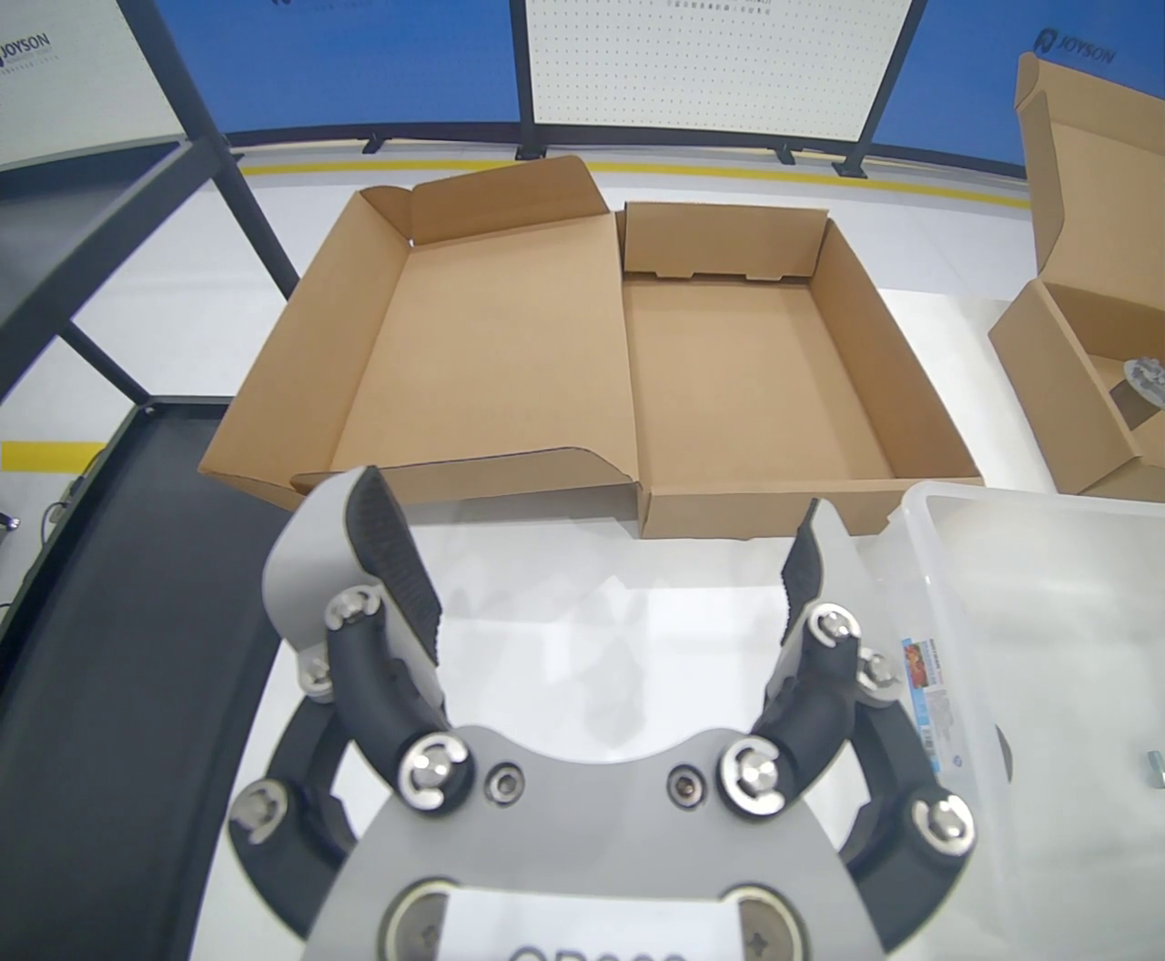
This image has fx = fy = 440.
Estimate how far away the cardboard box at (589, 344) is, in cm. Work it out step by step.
Physical span ≈ 45.9 cm
Endpoints: (280, 319), (924, 373)
Apparent span = √((924 − 280)² + (373 − 319)²) = 646 px
Distance from the camera = focal length × physical span ÷ apparent span = 440 × 45.9 ÷ 646 = 31.3 cm
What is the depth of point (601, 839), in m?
0.055
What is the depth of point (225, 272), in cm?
120.9
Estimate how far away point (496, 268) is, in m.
0.384
